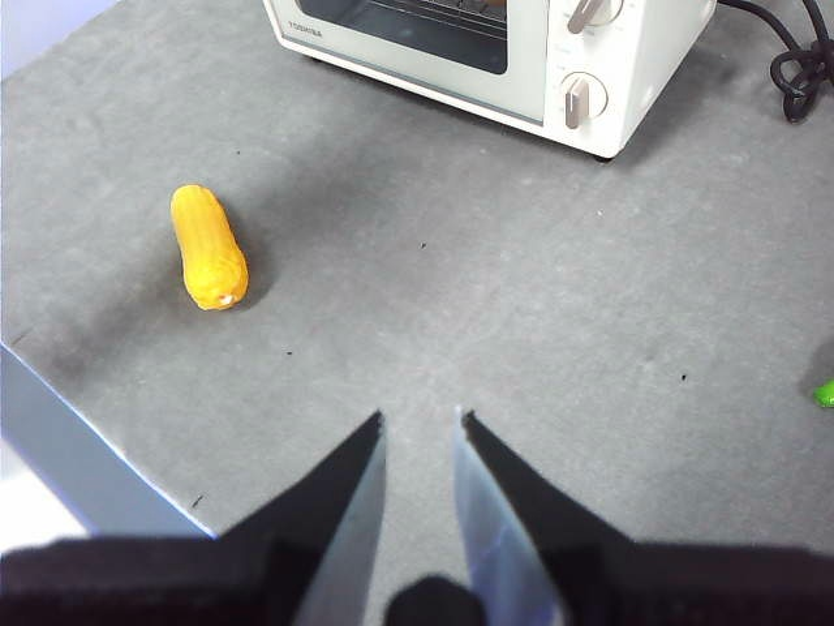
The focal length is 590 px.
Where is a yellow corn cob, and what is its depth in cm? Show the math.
Pixel: (210, 247)
Endpoints: (180, 252), (236, 241)
Apparent size = √((236 - 180)² + (252 - 241)²) = 57 px
True size ≈ 4.2 cm
Depth = focal length × true size / apparent size = 590 × 4.2 / 57 = 43.5 cm
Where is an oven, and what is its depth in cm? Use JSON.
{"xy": [521, 54], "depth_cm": 43.4}
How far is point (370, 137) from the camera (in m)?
0.545
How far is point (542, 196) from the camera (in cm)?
48.5
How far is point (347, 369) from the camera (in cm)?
42.1
